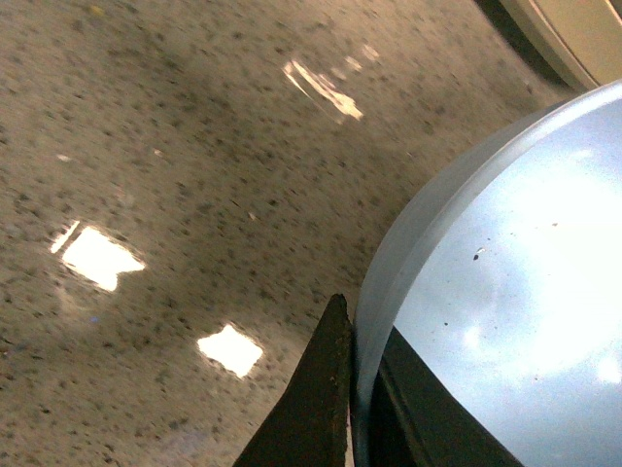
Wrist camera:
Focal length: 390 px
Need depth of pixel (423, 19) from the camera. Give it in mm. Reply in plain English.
Approximately 144mm.
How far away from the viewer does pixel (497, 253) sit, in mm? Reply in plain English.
Around 126mm.
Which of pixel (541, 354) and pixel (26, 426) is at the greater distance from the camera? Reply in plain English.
I think pixel (541, 354).
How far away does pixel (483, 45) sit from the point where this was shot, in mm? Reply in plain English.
About 154mm.
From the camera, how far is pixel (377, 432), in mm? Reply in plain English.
Maybe 72mm.
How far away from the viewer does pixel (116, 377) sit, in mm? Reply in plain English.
The camera is 120mm from pixel (116, 377).
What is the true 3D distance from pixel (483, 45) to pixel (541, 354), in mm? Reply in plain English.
That's roughly 120mm.
